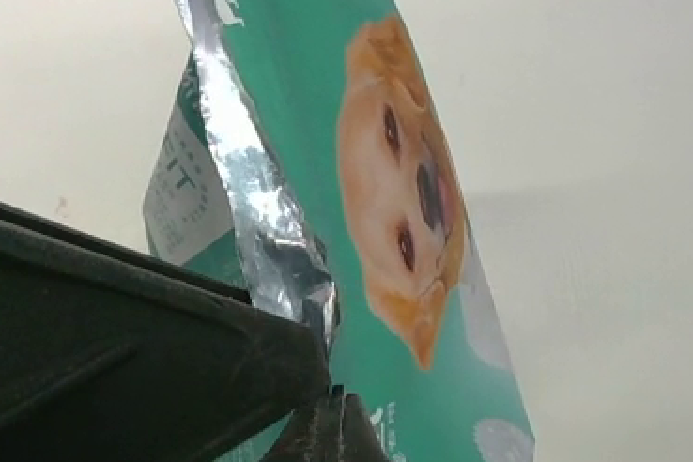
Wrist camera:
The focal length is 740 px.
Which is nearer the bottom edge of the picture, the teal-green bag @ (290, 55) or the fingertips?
the fingertips

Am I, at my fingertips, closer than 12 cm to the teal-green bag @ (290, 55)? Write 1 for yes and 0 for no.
1

